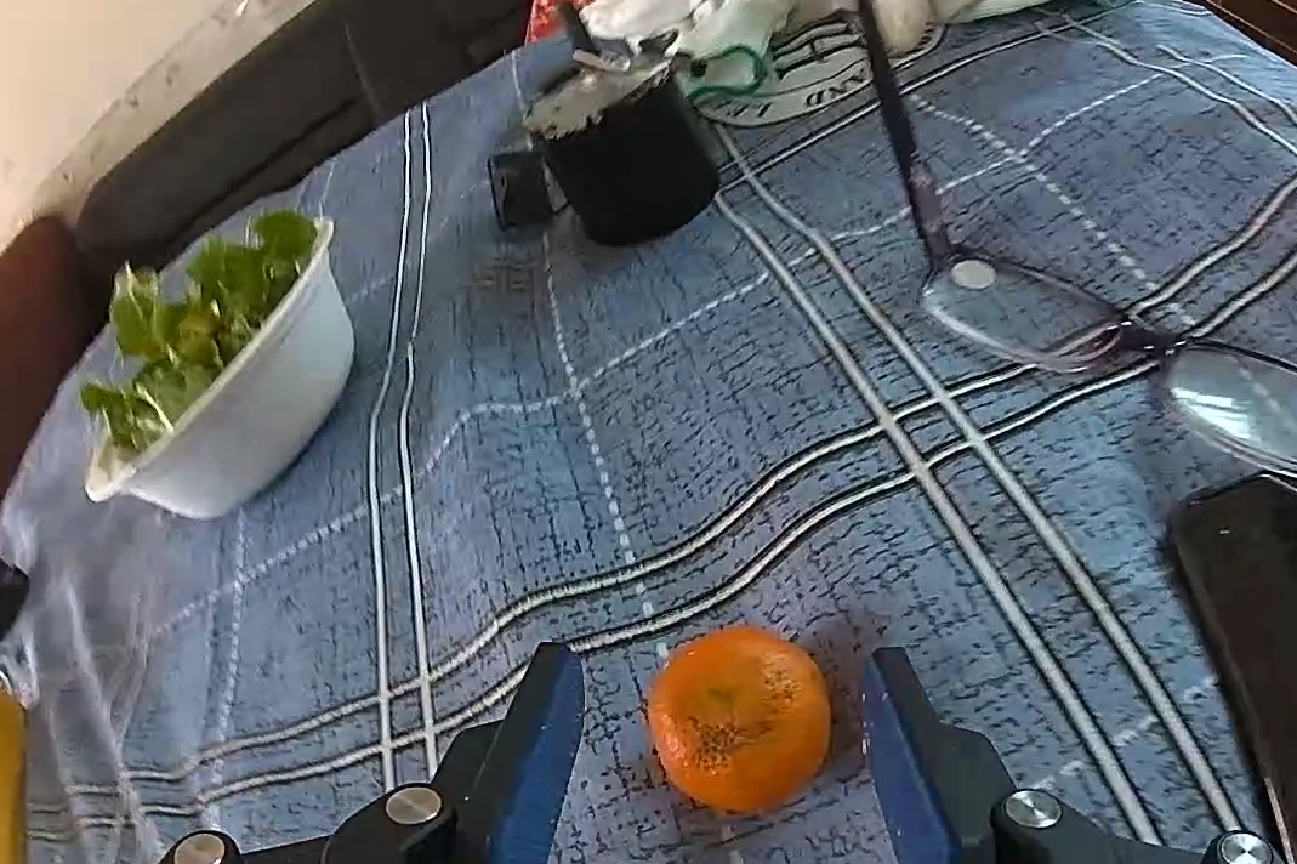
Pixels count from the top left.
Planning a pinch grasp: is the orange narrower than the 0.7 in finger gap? nope
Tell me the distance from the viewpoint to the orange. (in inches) 4.9 in
